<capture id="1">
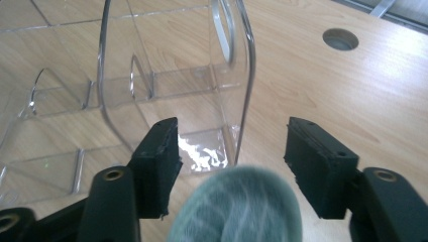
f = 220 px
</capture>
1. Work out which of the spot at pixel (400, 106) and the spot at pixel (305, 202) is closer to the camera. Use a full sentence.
Comparing the spot at pixel (400, 106) and the spot at pixel (305, 202), the smaller distance from the camera belongs to the spot at pixel (305, 202).
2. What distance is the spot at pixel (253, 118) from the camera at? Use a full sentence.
The camera depth at the spot at pixel (253, 118) is 250 mm.
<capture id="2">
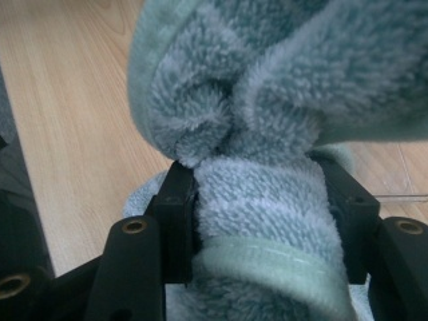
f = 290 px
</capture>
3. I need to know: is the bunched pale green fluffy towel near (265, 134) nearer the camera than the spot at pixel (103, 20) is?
Yes.
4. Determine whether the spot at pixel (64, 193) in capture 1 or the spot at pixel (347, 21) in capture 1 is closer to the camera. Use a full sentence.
In the comparison between the spot at pixel (64, 193) in capture 1 and the spot at pixel (347, 21) in capture 1, the closer to the camera is the spot at pixel (64, 193) in capture 1.
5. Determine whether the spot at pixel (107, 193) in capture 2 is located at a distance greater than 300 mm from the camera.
No.
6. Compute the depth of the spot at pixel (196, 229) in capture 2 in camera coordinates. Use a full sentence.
The camera is separated from the spot at pixel (196, 229) in capture 2 by 79 mm.
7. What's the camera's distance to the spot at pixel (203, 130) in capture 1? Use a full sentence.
By my estimate, the spot at pixel (203, 130) in capture 1 is 243 mm from the camera.
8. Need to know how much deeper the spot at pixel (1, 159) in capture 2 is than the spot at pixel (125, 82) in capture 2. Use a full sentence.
Behind the spot at pixel (125, 82) in capture 2, at a greater camera distance, sits the spot at pixel (1, 159) in capture 2, by 88 mm.
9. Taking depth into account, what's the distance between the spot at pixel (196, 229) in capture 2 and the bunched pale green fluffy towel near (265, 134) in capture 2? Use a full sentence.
The actual distance between the spot at pixel (196, 229) in capture 2 and the bunched pale green fluffy towel near (265, 134) in capture 2 is close to 32 mm.
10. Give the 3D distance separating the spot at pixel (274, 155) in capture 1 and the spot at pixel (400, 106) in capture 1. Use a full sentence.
The actual distance between the spot at pixel (274, 155) in capture 1 and the spot at pixel (400, 106) in capture 1 is close to 166 mm.
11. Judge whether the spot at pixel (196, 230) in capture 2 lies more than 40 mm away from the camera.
Yes.
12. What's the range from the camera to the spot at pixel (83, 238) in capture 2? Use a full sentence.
The camera depth at the spot at pixel (83, 238) in capture 2 is 176 mm.
